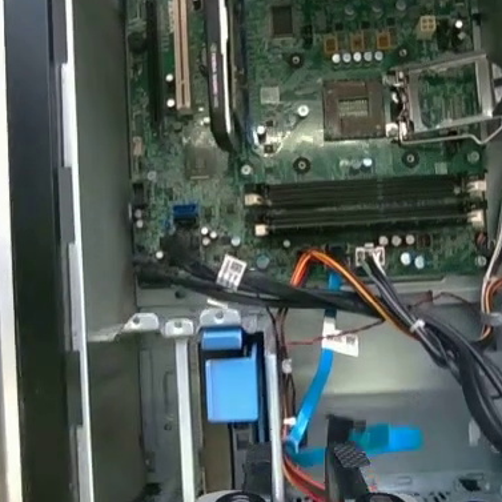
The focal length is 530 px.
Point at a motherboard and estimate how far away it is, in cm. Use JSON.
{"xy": [313, 87], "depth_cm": 36.8}
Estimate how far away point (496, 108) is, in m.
0.336
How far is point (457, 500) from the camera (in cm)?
34.5
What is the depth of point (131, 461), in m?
0.337
